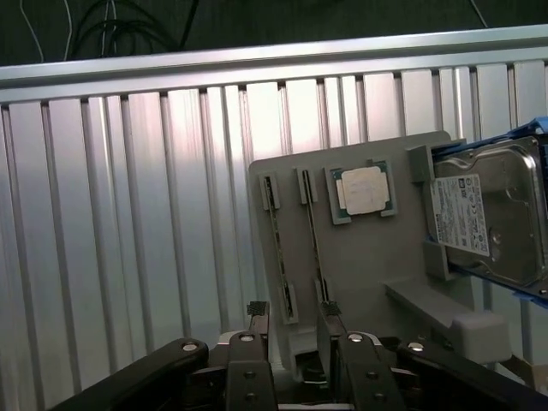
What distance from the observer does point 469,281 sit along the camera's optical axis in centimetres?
34.3

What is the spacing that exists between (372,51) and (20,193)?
1.256 ft

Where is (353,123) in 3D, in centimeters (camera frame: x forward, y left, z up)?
(34.2, -8.1, 8.8)

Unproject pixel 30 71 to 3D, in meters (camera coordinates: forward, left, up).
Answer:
(0.332, 0.242, 0.138)

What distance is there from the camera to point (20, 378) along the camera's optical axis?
341mm

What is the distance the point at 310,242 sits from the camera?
0.334 m

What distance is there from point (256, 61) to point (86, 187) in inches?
8.40

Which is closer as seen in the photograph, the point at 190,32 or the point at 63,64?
the point at 63,64

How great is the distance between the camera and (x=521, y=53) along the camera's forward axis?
34.4 cm

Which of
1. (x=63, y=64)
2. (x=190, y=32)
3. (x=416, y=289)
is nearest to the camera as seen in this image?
(x=416, y=289)

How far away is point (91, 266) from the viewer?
13.38 inches

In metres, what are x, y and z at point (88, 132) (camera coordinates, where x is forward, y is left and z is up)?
(0.339, 0.187, 0.079)

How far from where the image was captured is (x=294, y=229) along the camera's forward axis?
333 mm

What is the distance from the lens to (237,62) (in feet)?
1.106

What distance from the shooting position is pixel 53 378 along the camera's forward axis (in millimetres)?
342

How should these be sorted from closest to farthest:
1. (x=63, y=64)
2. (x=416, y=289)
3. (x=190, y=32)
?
(x=416, y=289)
(x=63, y=64)
(x=190, y=32)

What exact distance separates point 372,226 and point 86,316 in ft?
0.997

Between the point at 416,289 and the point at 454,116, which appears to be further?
the point at 454,116

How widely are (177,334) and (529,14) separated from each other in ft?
4.985

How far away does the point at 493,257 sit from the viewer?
24.0cm

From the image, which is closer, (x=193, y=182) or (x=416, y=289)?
(x=416, y=289)

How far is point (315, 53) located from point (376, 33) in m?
0.950

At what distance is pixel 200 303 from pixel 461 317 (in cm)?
23.6
